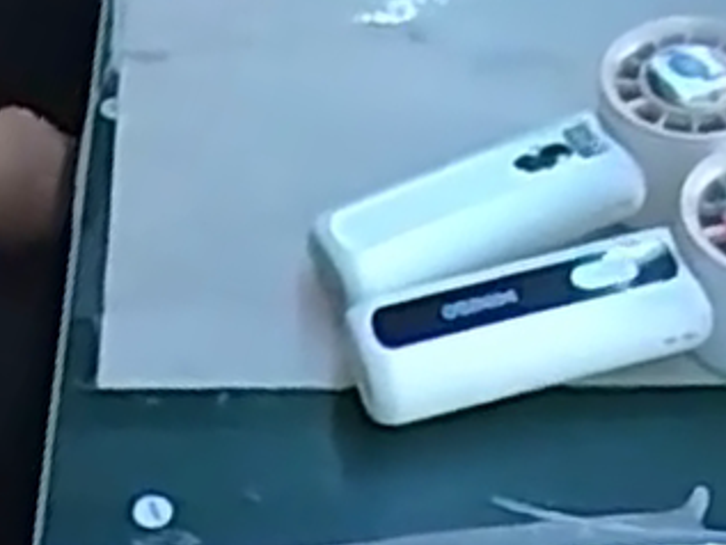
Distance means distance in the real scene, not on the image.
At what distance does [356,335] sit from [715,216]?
11.1 centimetres

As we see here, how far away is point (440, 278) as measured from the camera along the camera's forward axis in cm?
47.7

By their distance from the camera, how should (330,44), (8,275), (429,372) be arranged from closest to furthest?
1. (429,372)
2. (330,44)
3. (8,275)

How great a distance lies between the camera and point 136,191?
54.8 centimetres

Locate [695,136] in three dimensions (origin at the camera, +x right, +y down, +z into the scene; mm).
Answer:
(102, -42, 500)

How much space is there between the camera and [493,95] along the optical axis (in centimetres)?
58.7

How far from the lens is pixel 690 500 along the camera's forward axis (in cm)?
45.7

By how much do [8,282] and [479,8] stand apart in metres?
0.264

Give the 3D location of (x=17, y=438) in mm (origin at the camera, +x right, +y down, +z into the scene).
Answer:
(-152, 73, 719)

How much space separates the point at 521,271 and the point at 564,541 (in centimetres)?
8.0

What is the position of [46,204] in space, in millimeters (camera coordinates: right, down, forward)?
(-150, -32, 780)

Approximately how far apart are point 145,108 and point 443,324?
16.3 cm

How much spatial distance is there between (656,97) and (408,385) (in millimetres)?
123

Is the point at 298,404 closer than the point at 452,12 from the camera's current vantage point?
Yes

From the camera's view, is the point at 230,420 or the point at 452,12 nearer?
the point at 230,420

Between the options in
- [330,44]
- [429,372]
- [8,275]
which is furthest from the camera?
[8,275]

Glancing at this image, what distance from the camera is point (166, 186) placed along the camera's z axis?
55.1 cm

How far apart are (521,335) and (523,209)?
0.163 feet

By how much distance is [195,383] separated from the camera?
0.483 meters

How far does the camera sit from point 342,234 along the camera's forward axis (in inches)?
19.28

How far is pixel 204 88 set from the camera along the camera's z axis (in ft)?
1.895

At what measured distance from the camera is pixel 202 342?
1.616ft

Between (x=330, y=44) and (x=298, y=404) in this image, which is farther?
(x=330, y=44)
